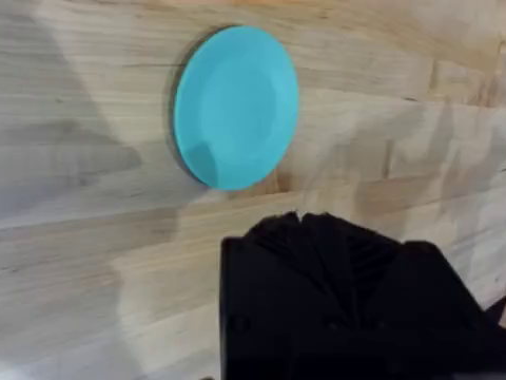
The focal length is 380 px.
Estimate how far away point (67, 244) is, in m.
0.233
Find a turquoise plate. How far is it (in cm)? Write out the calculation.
Position in the image: (237, 95)
Edges: (235, 26), (235, 189)
Size in pixels = 189 − 26 = 163 px
Physical size ≈ 11.3 cm
Distance = focal length × physical size / size in pixels = 380 × 11.3 / 163 = 26.3 cm
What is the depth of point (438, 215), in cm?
56.2
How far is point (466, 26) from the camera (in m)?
0.454
